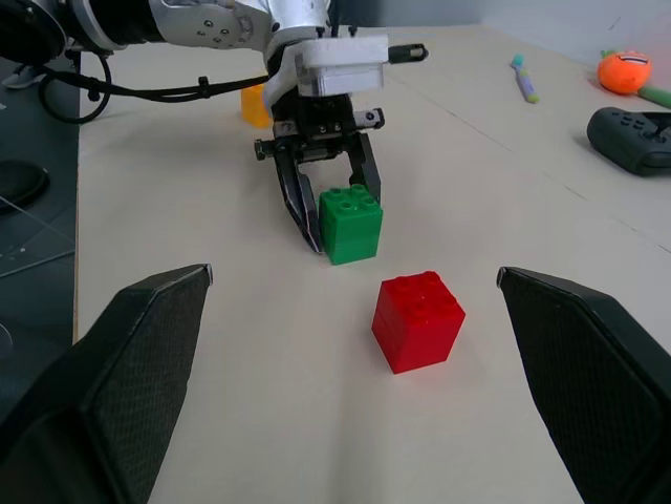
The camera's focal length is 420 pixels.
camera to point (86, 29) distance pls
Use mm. 225 mm
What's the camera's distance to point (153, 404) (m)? 0.063 m
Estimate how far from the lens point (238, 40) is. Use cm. 22.5 cm
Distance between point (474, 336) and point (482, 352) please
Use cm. 0.6 cm
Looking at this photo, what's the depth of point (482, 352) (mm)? 112 mm
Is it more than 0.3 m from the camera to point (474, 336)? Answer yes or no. No
